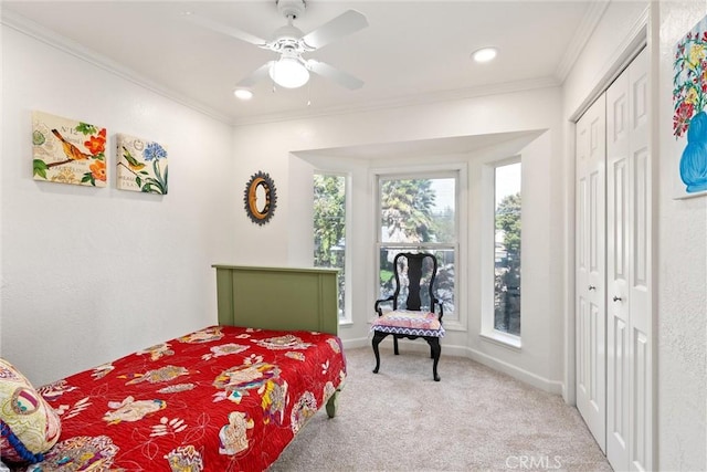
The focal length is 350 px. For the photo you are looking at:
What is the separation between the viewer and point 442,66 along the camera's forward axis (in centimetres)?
265

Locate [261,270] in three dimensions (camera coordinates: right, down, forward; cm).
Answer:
(-72, 27, 273)

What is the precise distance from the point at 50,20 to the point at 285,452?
290cm

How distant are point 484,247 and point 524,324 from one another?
0.84m

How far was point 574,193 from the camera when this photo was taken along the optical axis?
8.46 ft

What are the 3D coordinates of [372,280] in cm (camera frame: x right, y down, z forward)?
(22, 51, 403)

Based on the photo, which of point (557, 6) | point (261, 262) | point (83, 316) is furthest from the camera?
point (261, 262)

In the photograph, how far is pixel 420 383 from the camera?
2996mm

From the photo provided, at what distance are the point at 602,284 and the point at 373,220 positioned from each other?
7.86 feet

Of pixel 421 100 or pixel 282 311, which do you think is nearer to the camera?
pixel 282 311

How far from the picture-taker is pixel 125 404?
1.47 metres

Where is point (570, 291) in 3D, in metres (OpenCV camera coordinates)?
(1.61, 0.41, 2.60)

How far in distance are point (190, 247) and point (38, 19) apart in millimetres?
1873

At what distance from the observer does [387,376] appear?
314 centimetres

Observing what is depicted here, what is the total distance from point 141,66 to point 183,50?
493 millimetres

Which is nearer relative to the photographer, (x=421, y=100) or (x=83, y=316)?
(x=83, y=316)

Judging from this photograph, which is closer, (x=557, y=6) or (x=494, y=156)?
(x=557, y=6)

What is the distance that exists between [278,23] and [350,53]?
0.55 meters

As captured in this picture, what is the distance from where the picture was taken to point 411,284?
377 cm

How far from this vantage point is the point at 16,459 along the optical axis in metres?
1.05

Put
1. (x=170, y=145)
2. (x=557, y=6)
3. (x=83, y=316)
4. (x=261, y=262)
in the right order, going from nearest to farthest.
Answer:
(x=557, y=6) < (x=83, y=316) < (x=170, y=145) < (x=261, y=262)

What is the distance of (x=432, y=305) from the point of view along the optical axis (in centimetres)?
364

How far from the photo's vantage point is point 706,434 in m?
1.05
